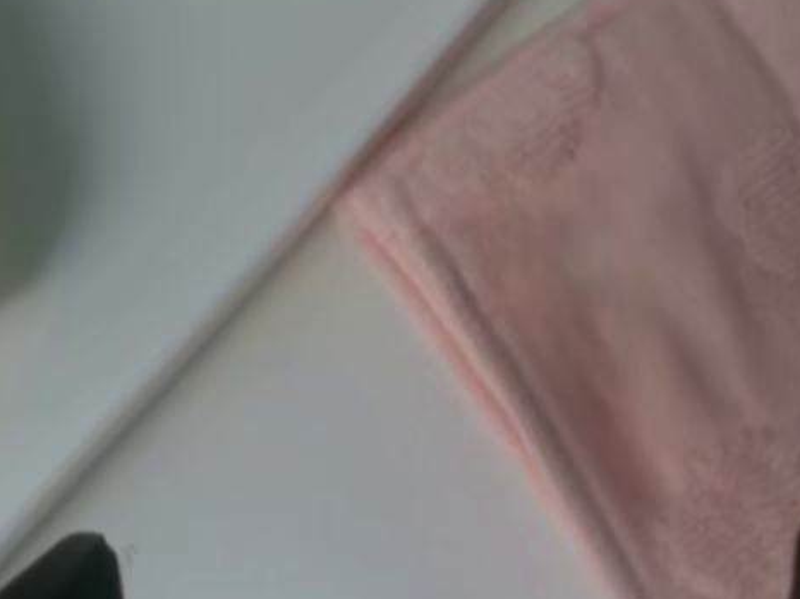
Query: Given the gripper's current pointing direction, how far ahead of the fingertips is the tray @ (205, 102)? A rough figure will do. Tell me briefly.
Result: 130 mm along the approach axis.
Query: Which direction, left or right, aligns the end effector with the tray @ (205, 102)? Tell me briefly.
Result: Looks like left.
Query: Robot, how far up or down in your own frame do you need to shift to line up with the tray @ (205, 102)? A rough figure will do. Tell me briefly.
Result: Around 28 mm up, I think.
